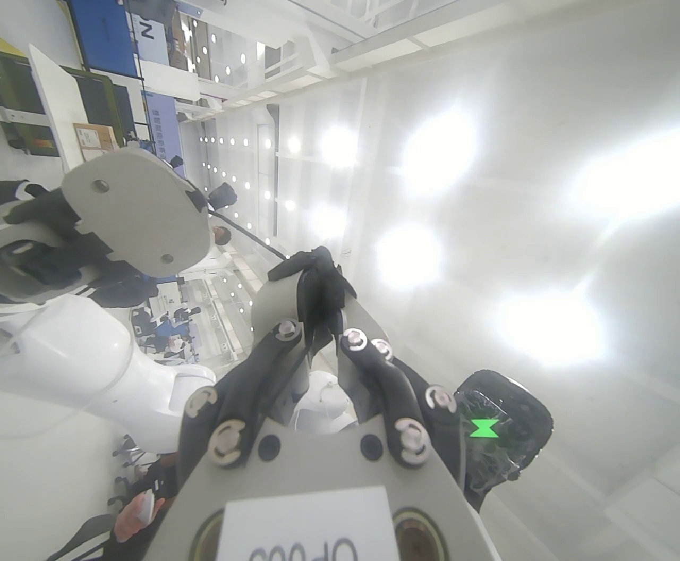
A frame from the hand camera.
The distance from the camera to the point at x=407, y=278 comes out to 15.2 ft.
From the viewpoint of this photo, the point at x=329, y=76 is 16.1 ft away.
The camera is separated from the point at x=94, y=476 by 7.6 ft.
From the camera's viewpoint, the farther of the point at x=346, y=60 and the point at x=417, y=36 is the point at x=346, y=60.
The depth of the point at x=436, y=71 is 12.2 ft.
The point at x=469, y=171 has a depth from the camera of 12.0 ft.
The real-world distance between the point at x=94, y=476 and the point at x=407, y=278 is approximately 16.1 ft.
